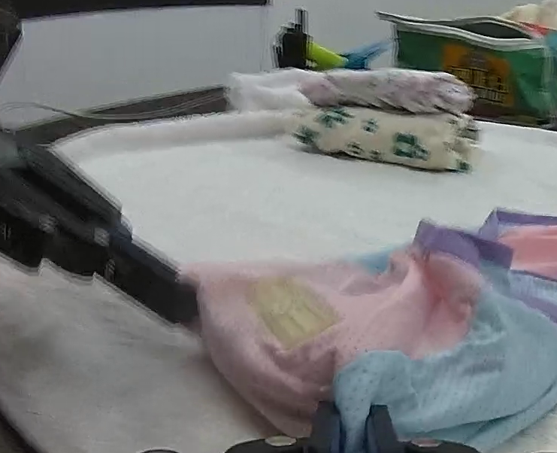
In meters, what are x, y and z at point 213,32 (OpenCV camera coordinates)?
(-0.332, -0.936, 2.607)

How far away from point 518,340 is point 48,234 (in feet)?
0.557

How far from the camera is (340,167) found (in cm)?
52.9

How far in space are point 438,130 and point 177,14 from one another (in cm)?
222.2

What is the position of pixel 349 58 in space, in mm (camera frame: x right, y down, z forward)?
(123, -307, 987)

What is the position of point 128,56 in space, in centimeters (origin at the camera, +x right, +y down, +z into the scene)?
(-66.0, -73.9, 231.9)

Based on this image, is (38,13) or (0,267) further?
(38,13)

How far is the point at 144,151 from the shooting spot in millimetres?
608

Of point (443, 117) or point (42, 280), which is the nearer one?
point (42, 280)

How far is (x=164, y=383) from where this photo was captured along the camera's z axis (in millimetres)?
228

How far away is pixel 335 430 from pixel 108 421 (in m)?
0.126

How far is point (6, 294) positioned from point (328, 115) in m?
0.364

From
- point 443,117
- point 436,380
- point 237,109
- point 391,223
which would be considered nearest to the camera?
point 436,380

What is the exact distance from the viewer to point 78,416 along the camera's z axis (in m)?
0.208

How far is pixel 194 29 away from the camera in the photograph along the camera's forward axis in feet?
8.300

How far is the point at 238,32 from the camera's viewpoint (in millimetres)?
2725

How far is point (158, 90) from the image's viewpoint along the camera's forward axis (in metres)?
2.476

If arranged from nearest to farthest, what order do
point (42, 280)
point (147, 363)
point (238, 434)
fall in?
point (238, 434)
point (147, 363)
point (42, 280)

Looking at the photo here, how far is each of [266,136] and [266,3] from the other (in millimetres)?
2391

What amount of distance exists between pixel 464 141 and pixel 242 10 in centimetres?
243.3

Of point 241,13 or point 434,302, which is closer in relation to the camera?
point 434,302

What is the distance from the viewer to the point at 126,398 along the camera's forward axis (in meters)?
0.220

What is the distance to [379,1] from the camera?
9.637ft
